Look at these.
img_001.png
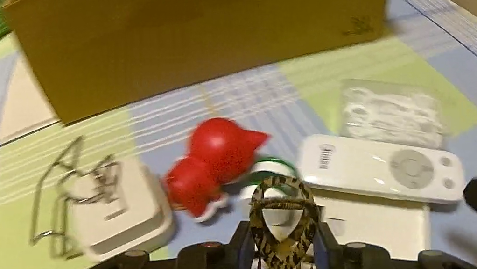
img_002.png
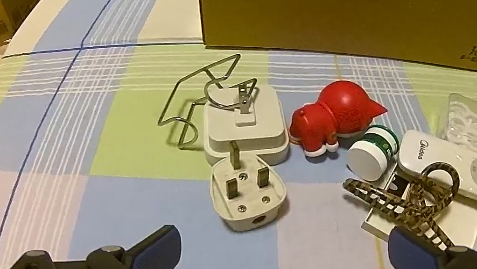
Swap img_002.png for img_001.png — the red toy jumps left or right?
left

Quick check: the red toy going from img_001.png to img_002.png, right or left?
right

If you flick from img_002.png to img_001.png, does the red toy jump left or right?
left

